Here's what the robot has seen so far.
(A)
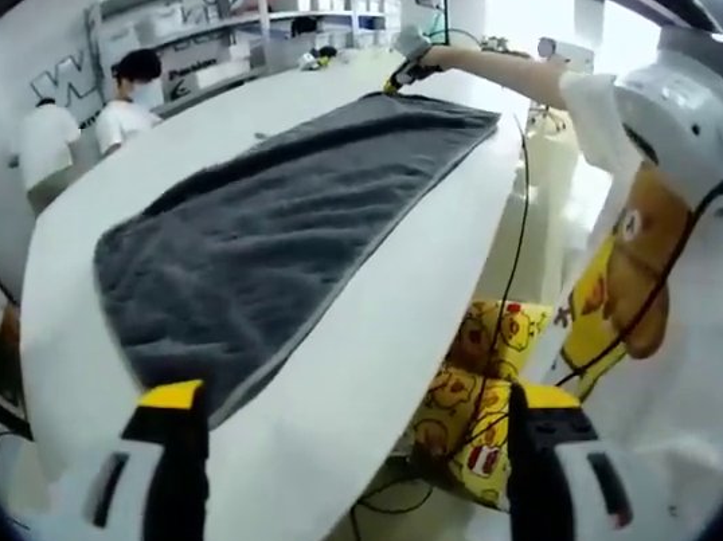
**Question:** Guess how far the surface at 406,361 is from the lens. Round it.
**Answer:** About 7 inches

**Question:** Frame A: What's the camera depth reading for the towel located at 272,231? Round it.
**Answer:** About 10 inches

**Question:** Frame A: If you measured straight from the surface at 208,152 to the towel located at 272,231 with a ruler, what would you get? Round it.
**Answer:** About 14 inches

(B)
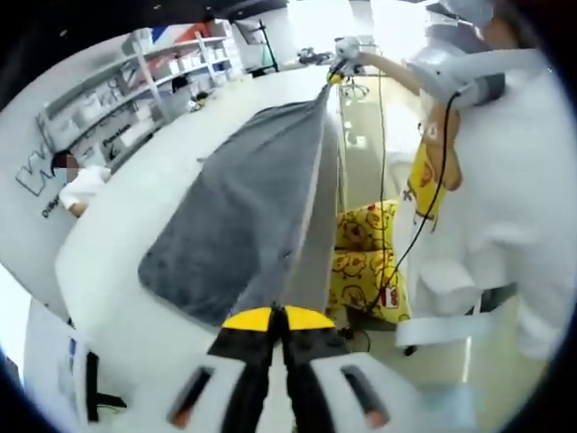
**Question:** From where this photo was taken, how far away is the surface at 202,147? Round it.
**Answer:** About 22 inches

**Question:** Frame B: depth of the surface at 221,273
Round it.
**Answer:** About 9 inches

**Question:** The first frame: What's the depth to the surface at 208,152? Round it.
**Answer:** About 18 inches

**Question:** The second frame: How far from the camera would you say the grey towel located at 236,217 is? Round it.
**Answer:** About 11 inches

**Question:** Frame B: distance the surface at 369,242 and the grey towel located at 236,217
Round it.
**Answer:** About 15 inches

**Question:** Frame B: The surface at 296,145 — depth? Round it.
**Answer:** About 16 inches

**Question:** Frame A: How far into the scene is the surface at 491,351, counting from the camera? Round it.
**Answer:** About 17 inches

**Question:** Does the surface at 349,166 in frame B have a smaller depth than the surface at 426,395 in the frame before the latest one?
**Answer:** No

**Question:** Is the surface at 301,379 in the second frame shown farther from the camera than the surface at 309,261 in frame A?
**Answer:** No

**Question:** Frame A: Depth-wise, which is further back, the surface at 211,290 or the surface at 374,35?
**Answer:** The surface at 374,35

